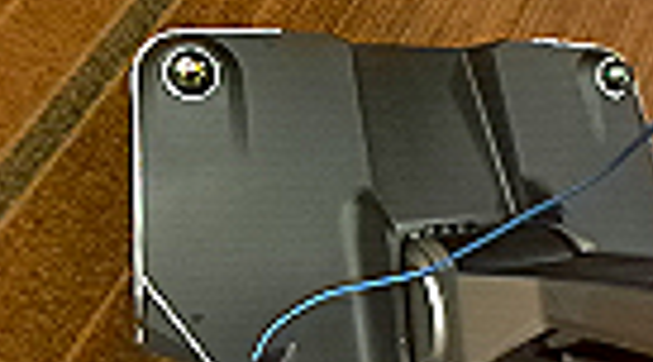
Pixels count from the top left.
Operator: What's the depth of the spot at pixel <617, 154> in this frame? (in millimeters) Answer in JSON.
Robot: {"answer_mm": 546}
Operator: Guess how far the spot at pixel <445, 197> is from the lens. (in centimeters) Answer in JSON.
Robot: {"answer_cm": 49.7}
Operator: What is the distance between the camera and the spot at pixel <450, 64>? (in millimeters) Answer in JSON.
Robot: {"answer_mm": 562}
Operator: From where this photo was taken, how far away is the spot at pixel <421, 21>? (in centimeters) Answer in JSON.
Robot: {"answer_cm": 84.5}
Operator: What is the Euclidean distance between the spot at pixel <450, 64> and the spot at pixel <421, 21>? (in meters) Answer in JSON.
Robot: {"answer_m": 0.327}
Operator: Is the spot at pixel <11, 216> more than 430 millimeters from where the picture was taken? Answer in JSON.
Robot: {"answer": true}
